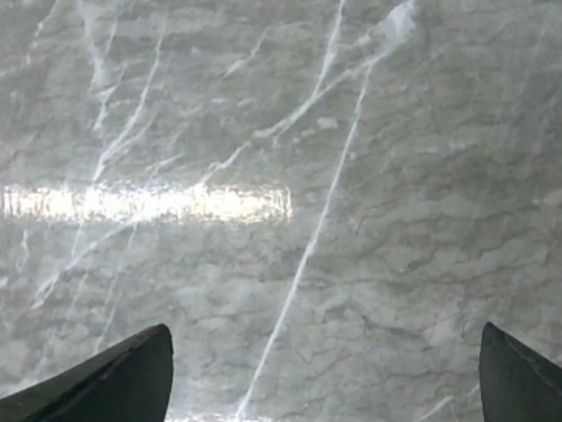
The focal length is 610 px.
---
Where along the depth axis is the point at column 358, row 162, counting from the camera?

27.4 centimetres

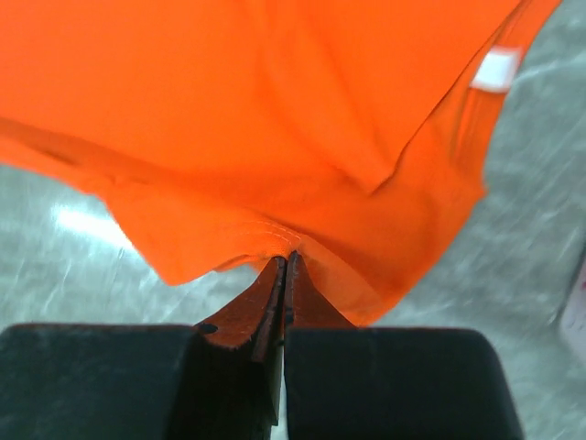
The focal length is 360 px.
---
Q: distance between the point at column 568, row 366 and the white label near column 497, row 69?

24.4 centimetres

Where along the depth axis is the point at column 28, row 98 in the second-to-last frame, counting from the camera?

30.7 centimetres

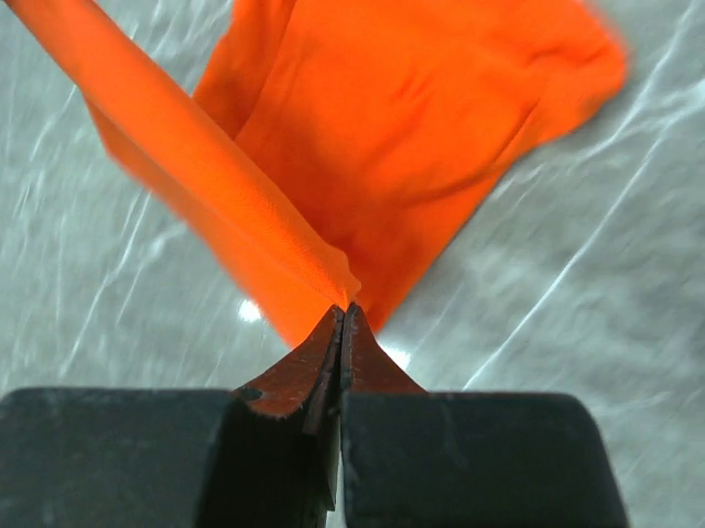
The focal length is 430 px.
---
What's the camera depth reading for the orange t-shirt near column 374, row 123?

27.5 centimetres

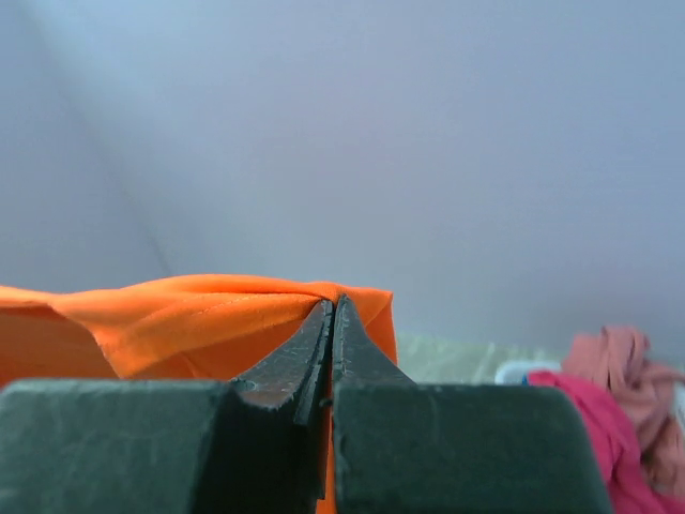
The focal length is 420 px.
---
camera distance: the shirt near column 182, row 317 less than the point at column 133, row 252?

yes

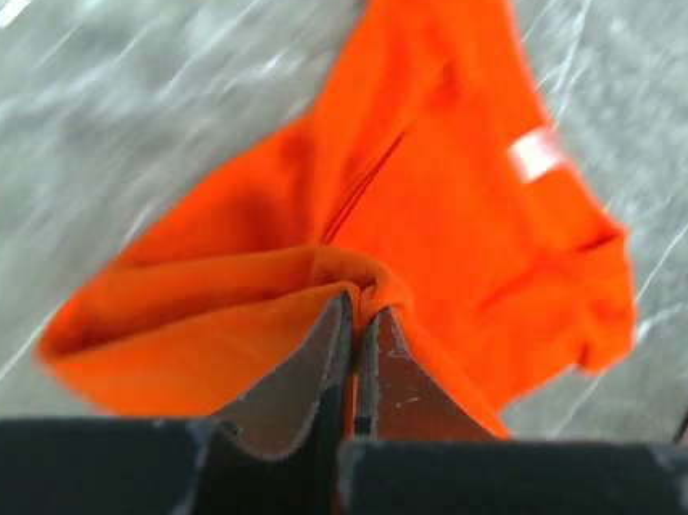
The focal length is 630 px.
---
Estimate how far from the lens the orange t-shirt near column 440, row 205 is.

31.1 centimetres

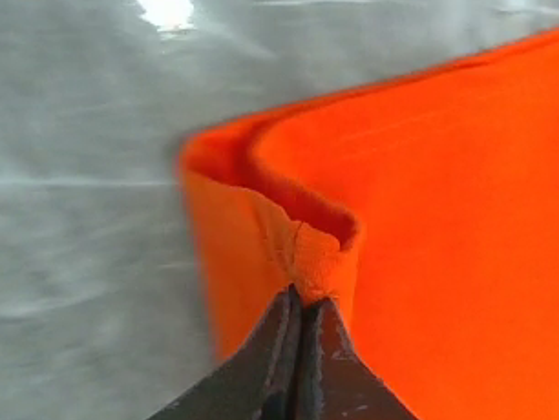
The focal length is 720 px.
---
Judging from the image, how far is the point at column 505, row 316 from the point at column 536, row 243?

2.7 centimetres

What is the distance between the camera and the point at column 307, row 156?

20.2 centimetres

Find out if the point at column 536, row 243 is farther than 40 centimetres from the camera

no

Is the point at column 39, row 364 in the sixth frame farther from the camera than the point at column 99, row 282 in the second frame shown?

no

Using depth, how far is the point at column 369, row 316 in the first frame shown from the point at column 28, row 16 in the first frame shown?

21.4 centimetres

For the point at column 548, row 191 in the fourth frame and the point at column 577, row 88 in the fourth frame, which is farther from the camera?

the point at column 548, row 191 in the fourth frame

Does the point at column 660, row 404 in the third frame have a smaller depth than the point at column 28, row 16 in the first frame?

yes

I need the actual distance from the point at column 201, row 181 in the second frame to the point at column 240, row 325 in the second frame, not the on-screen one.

19.5 centimetres

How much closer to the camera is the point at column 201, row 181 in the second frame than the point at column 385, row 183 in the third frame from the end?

44.9 centimetres

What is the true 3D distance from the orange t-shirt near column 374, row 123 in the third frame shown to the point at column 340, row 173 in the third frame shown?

3.9 centimetres

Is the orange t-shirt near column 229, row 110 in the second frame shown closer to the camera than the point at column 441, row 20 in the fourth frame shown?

yes

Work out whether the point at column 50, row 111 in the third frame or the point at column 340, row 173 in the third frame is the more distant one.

the point at column 50, row 111 in the third frame

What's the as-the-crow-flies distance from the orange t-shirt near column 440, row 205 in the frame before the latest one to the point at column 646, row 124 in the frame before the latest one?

15.7 centimetres

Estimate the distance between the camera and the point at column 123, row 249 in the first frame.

29.3 centimetres

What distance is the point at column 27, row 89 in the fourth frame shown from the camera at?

78.6 centimetres

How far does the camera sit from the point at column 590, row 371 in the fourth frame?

59.1 centimetres

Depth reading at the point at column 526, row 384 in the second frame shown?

29.3 centimetres

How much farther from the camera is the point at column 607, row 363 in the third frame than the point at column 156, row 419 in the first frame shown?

11.0 centimetres

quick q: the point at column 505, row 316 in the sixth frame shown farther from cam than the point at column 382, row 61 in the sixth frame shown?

yes

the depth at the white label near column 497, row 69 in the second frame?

25.4 centimetres

